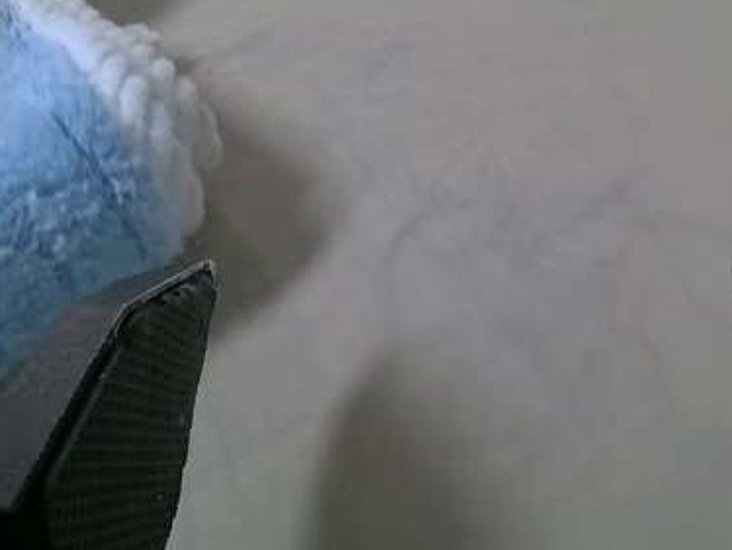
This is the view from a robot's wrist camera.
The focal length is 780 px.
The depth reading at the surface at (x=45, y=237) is 3.5 in.
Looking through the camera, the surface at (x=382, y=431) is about 4.3 in away.
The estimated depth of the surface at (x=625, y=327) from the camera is 4.4 in.
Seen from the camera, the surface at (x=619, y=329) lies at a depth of 4.4 in.
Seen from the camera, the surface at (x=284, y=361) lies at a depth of 4.6 in.
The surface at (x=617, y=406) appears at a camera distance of 4.1 in.
